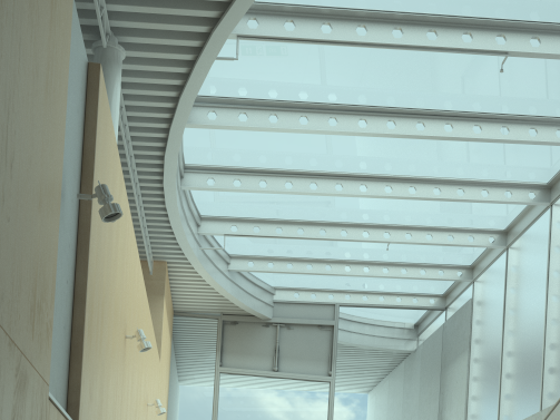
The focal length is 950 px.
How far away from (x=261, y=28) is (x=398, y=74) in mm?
1623

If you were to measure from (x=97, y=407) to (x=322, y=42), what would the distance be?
3.95 meters

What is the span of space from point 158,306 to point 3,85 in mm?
10249

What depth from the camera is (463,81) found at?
9968 mm

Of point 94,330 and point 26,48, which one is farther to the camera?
point 94,330

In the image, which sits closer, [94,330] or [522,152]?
[94,330]

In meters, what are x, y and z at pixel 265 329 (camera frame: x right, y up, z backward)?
(-0.27, -1.94, -16.76)

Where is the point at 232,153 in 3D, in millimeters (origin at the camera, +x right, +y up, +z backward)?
(-528, 582, -11629)

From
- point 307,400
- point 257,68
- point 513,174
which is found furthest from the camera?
point 307,400

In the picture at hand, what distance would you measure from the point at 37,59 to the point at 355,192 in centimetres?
819

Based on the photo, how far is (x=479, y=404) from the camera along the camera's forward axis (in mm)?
14102

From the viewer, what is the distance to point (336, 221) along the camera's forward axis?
13688 millimetres

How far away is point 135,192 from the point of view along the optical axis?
1081cm

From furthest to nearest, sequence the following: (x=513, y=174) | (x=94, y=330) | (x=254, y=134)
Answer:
(x=513, y=174) > (x=254, y=134) > (x=94, y=330)

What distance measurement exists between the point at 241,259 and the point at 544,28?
723 cm

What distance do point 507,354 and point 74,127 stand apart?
29.2 feet

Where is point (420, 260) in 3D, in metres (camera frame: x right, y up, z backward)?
(2.16, -0.72, -15.28)

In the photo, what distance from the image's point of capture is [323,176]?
12.1m

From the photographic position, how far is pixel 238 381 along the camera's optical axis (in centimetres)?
1634

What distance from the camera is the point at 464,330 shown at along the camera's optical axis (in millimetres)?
15484

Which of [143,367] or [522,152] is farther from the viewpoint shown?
[522,152]

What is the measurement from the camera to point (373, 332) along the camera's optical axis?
55.3ft

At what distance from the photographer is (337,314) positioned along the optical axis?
16.9 m
